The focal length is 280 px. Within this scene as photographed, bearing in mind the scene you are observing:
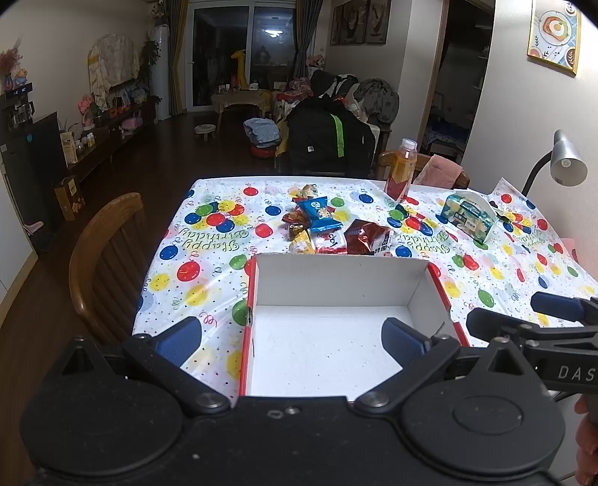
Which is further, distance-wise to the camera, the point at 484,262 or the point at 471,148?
the point at 471,148

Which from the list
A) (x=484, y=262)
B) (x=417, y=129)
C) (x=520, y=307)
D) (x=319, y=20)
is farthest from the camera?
(x=319, y=20)

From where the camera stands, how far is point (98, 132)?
229.0cm

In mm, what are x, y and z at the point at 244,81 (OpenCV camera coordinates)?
(-851, -2983, 4088)

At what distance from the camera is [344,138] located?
2.031 metres

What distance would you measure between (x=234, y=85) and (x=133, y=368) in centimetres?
504.5

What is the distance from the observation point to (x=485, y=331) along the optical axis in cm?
13.4

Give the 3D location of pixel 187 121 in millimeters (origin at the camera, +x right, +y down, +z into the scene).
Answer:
(-1688, -2109, 3830)

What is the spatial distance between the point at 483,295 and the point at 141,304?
682mm

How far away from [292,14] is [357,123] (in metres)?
3.511

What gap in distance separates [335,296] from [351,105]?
7.359ft

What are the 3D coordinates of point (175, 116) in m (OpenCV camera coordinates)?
(-2.064, -2.404, 4.116)

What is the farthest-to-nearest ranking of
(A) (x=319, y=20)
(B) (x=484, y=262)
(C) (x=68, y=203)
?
(A) (x=319, y=20) → (C) (x=68, y=203) → (B) (x=484, y=262)

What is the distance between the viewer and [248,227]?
61.3 centimetres

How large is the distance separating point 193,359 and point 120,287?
0.460 metres

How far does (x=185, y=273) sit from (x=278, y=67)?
496.2cm

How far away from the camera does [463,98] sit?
3.209 metres

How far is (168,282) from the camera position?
46.8 cm

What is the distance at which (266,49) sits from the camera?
3.904 metres

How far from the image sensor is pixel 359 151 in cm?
205.7

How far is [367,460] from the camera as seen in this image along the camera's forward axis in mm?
42

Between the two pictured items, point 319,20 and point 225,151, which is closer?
point 225,151

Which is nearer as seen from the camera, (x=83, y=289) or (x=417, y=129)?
(x=83, y=289)
